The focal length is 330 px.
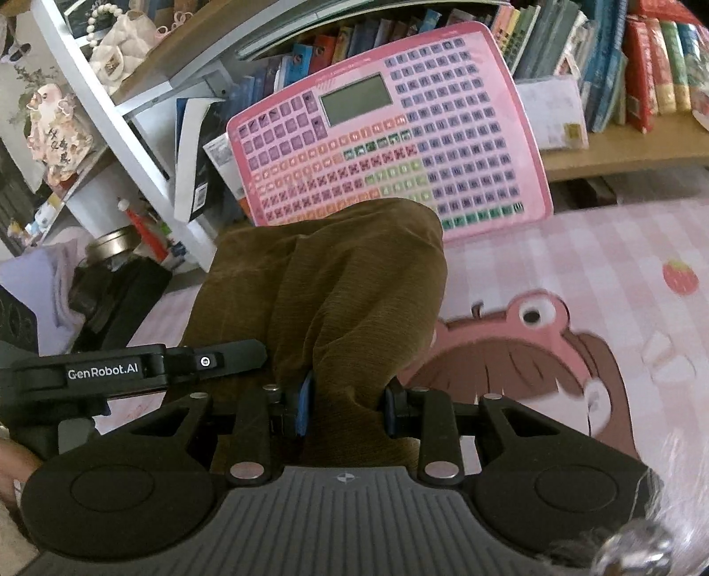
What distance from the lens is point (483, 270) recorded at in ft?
0.887

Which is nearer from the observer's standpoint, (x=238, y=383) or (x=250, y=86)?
(x=238, y=383)

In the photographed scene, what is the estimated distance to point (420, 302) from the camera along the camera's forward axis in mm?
140

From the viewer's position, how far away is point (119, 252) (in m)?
0.593

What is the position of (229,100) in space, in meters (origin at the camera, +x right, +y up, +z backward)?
(-0.154, 0.263, -0.372)

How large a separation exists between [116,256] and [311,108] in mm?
558

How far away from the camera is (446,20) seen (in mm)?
247

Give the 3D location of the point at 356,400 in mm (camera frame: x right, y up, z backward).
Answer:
(5, -37, -113)

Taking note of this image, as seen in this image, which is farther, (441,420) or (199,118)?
(199,118)

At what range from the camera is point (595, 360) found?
167 mm

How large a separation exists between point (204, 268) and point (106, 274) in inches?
12.03

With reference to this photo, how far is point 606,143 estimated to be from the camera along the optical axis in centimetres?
24.9

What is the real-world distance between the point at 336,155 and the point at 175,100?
1.201 feet

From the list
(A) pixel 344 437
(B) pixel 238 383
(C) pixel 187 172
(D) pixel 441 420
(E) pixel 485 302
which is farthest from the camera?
(C) pixel 187 172

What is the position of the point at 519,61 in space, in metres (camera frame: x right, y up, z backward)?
(0.187, 0.248, -0.248)

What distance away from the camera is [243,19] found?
29.9 centimetres

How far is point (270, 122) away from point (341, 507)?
1.205ft

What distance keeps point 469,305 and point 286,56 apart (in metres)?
0.343

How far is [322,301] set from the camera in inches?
6.19

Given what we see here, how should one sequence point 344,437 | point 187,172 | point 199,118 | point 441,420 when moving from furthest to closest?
point 187,172, point 199,118, point 344,437, point 441,420

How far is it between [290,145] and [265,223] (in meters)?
0.094

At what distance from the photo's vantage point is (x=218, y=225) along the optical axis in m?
0.490

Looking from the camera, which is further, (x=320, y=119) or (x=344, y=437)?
(x=320, y=119)
